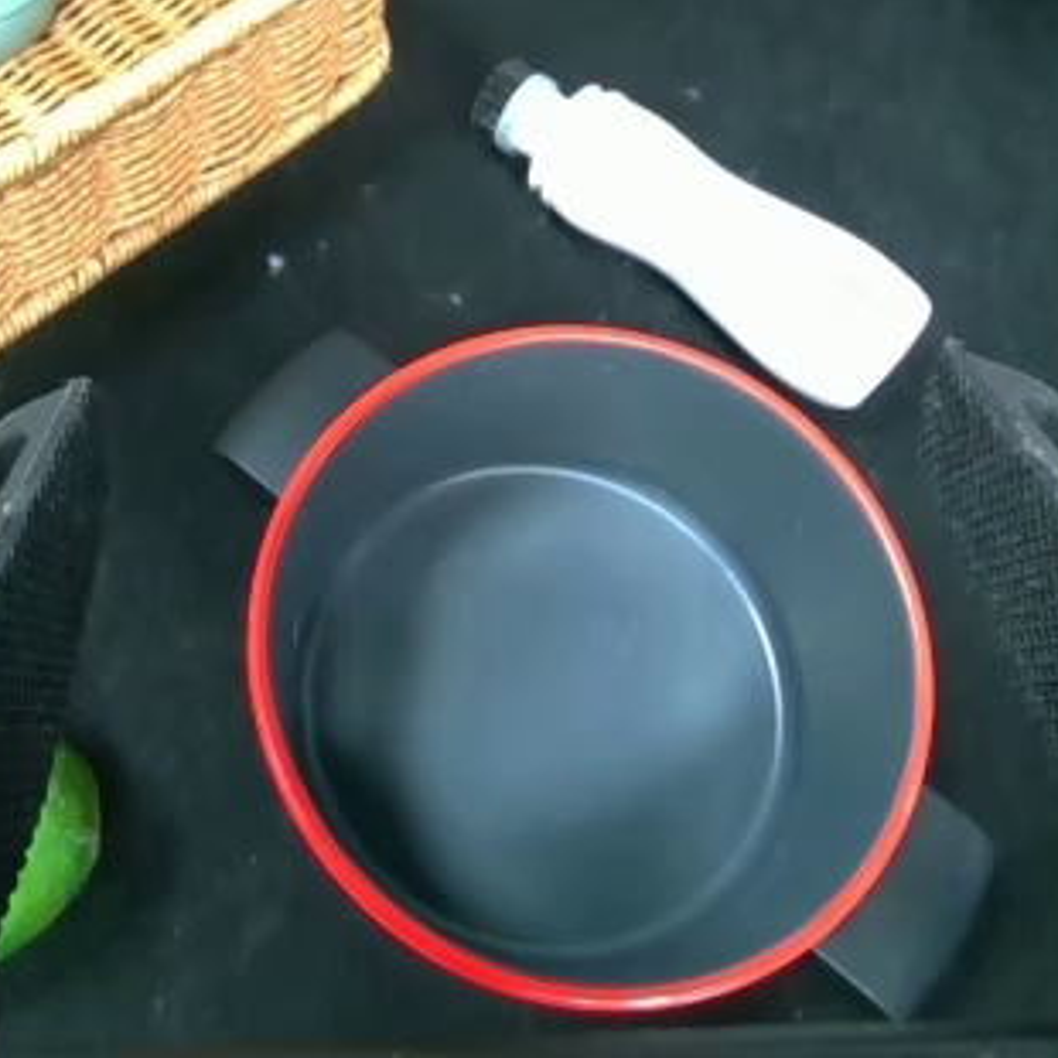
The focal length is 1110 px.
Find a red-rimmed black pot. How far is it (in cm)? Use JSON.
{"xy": [595, 643], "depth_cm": 30.1}
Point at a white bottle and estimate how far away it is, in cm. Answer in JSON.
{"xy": [793, 284], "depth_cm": 31.5}
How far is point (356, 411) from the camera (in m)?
0.250
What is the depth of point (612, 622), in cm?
30.3
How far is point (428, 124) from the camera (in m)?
0.371
